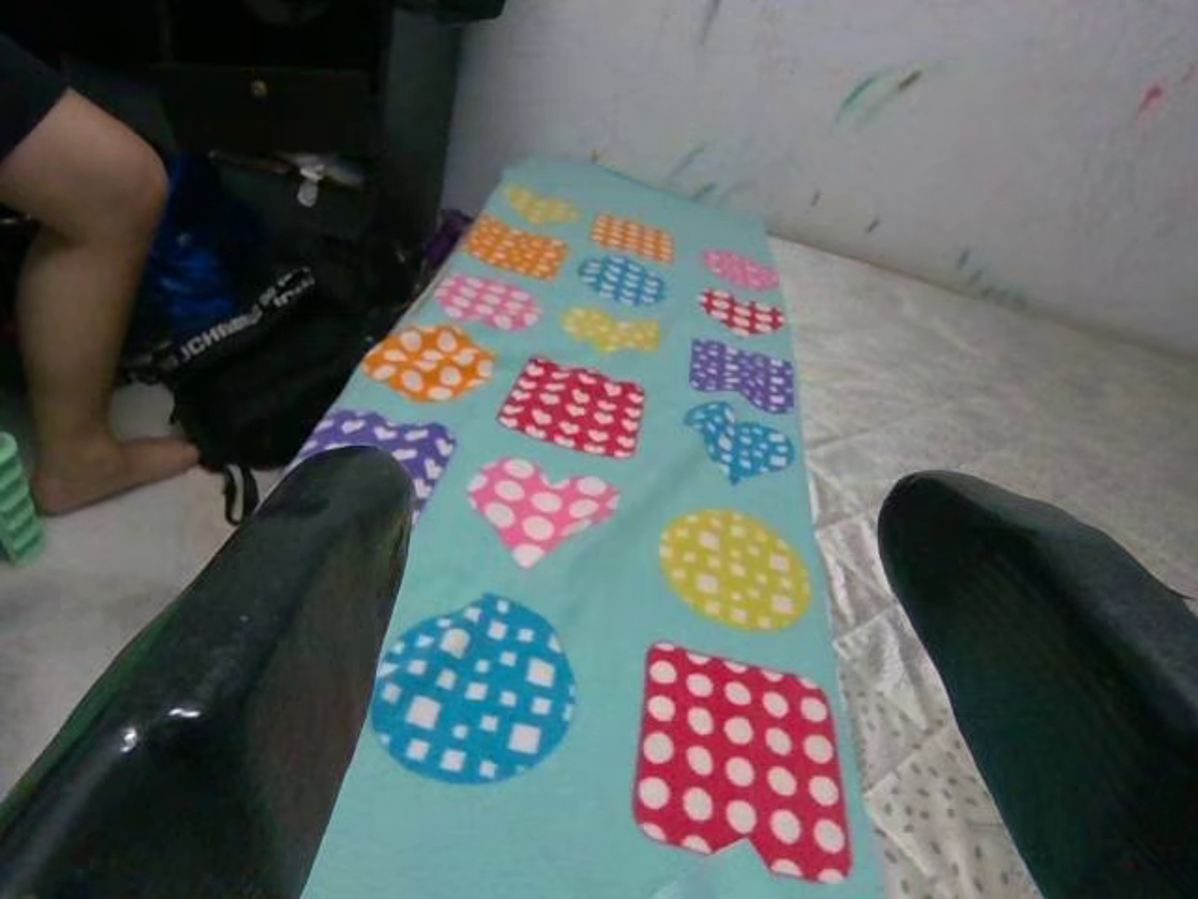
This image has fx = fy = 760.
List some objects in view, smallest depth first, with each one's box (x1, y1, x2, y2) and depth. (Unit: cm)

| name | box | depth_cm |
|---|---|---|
| teal patterned towel | [301, 161, 882, 899] | 50.8 |
| green plastic object | [0, 433, 43, 566] | 87.9 |

